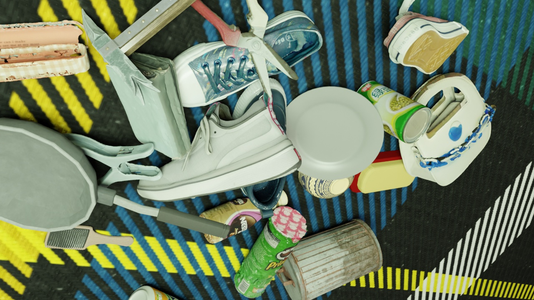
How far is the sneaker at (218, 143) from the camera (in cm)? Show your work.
Edge pixels: (137, 192), (297, 151)
Physical size across the line of sight ≈ 24.2 cm
Size in the image = √((297 − 137)² + (192 − 151)²) = 165 px
Focal length ≈ 380 px
Depth = focal length × physical size ÷ size in the image = 380 × 24.2 ÷ 165 = 55.7 cm
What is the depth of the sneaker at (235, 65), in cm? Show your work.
Edge pixels: (177, 84), (318, 30)
Physical size across the line of sight ≈ 20.9 cm
Size in the image = √((318 − 177)² + (84 − 30)²) = 151 px
Depth = focal length × physical size ÷ size in the image = 380 × 20.9 ÷ 151 = 52.6 cm
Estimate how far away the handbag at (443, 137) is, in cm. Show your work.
Edge pixels: (464, 74), (429, 180)
Physical size across the line of sight ≈ 21.5 cm
Size in the image = √((464 − 429)² + (180 − 74)²) = 112 px
Depth = focal length × physical size ÷ size in the image = 380 × 21.5 ÷ 112 = 72.9 cm
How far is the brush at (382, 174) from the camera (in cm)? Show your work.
Edge pixels: (349, 188), (414, 177)
Physical size across the line of sight ≈ 13.8 cm
Size in the image = √((414 − 349)² + (188 − 177)²) = 66 px
Depth = focal length × physical size ÷ size in the image = 380 × 13.8 ÷ 66 = 79.5 cm
